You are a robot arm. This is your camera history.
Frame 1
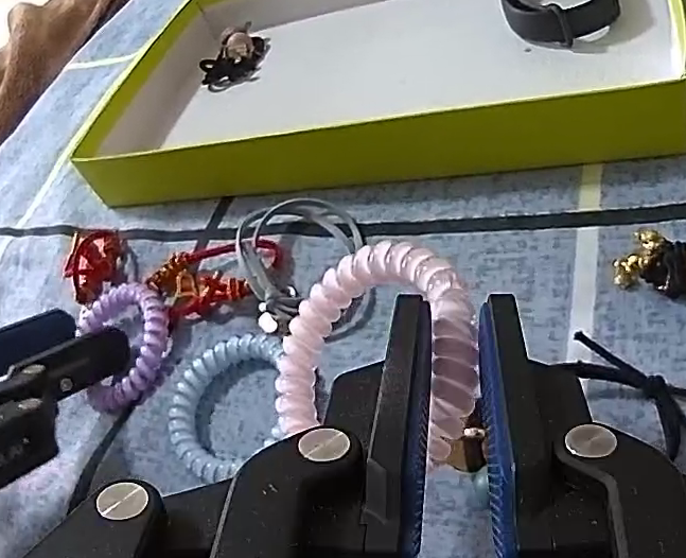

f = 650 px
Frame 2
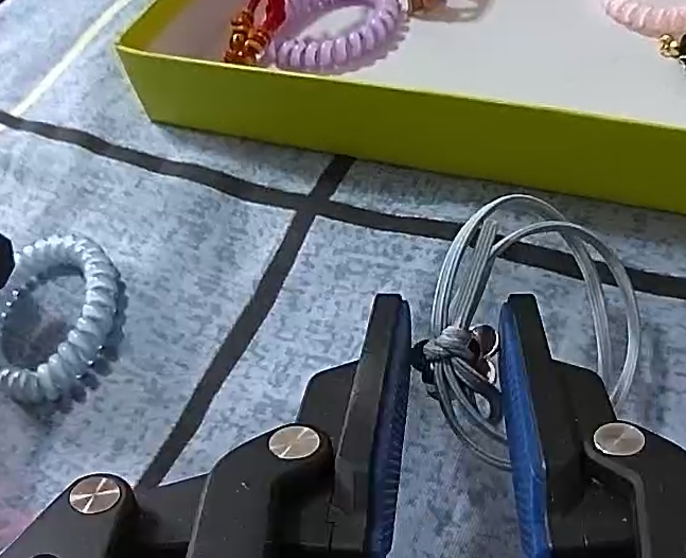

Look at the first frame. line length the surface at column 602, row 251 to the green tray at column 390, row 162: 8.4 cm
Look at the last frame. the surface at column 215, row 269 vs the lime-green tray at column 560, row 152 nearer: The lime-green tray at column 560, row 152
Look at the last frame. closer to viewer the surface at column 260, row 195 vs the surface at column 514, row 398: The surface at column 514, row 398
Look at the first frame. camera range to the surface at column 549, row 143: 20.4 cm
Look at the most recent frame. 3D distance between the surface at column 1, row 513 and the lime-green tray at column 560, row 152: 17.2 cm
